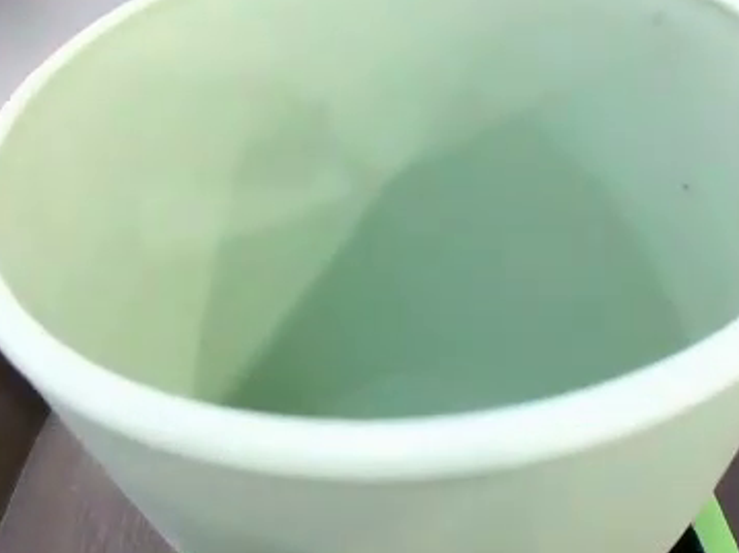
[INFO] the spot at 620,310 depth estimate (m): 0.119
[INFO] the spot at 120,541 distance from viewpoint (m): 0.210
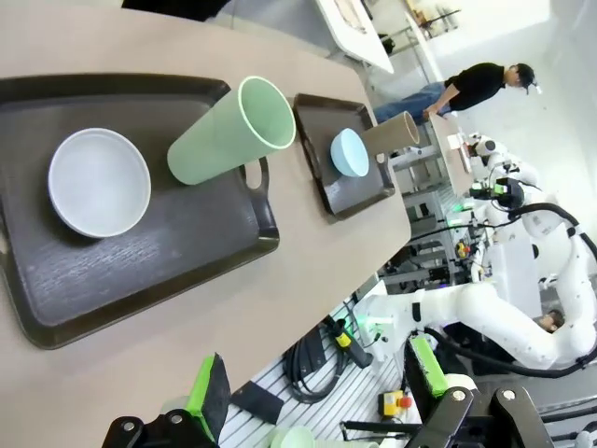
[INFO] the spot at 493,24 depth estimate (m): 2.842
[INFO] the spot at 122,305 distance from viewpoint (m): 0.353
